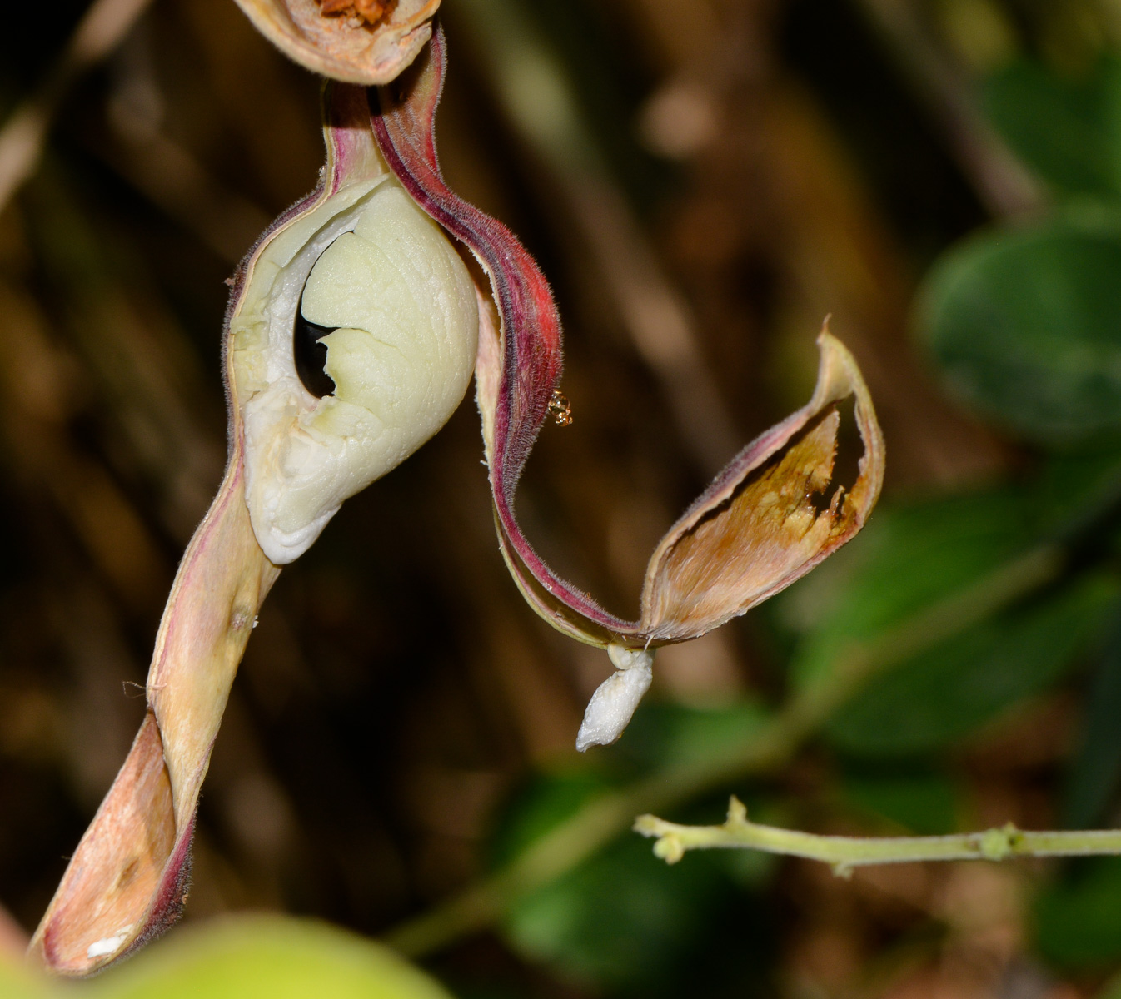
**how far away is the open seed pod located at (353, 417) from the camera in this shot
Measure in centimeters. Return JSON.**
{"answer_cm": 10.0}

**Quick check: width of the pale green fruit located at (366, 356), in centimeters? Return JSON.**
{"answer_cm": 1.3}

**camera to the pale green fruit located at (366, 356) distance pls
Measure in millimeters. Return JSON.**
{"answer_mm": 99}

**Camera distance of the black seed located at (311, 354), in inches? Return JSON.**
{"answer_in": 4.0}

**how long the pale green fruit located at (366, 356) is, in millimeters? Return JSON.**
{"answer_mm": 22}

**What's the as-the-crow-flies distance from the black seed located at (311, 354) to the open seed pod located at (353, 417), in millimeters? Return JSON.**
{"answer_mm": 5}

